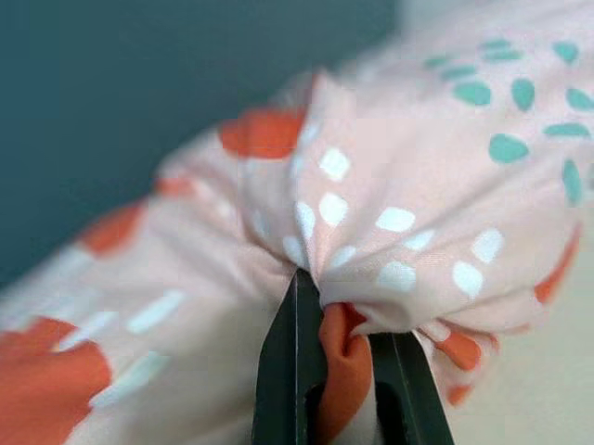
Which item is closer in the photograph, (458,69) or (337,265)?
(337,265)

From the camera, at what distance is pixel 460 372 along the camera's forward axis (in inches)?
3.85

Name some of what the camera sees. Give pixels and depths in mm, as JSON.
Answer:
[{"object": "pillow", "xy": [371, 203], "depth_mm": 87}]

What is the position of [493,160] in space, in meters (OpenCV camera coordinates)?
(0.048, -0.014, 0.090)

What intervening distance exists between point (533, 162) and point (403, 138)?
0.031 metres

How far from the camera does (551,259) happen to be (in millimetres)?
82

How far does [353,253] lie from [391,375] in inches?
1.00

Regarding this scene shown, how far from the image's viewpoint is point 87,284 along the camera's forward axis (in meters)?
0.112

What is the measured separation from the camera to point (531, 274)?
0.079 meters

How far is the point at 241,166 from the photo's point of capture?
0.116 m

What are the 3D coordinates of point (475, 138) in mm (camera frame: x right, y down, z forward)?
(45, -20, 93)

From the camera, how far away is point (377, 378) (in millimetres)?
65

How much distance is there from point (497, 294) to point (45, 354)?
0.109m

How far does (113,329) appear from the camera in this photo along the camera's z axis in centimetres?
10.0

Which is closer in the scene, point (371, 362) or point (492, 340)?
point (371, 362)

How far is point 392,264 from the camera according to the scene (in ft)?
0.245

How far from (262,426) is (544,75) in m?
0.115
